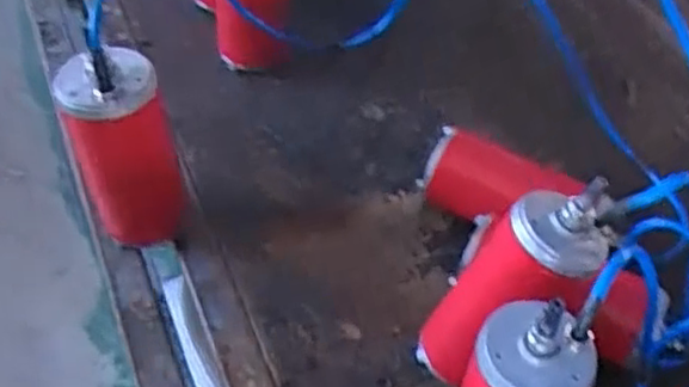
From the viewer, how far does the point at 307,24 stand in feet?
2.722

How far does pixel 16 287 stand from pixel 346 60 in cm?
104.2

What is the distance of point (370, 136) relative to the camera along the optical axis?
0.838m

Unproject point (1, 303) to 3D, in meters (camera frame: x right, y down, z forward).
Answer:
(-0.636, 0.206, 1.598)

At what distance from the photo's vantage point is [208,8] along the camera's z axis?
3.055ft

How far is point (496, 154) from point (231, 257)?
0.263 meters

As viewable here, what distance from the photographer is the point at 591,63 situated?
2.996 ft

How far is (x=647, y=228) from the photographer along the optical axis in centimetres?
66.7

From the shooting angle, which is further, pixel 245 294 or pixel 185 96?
pixel 185 96

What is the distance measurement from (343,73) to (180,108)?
6.70 inches

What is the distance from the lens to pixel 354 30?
81.7 centimetres

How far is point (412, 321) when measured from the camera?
0.705m

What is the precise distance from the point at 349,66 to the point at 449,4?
4.78 inches

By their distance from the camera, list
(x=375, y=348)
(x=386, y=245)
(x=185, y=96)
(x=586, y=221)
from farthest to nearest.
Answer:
(x=185, y=96), (x=386, y=245), (x=375, y=348), (x=586, y=221)

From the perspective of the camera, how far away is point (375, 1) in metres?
0.789

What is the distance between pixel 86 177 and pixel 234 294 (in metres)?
0.154

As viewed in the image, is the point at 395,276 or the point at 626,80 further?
the point at 626,80

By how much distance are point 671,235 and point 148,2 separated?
2.145 feet

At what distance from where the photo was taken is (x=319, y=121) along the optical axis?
84.2 cm

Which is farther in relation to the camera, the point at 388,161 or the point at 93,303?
the point at 93,303

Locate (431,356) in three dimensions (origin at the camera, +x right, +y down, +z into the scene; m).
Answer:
(0.070, 0.130, 0.649)

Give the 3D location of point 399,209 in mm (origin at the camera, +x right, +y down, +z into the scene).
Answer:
(54, 16, 792)

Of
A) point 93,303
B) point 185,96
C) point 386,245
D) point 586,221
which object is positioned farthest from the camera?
point 93,303
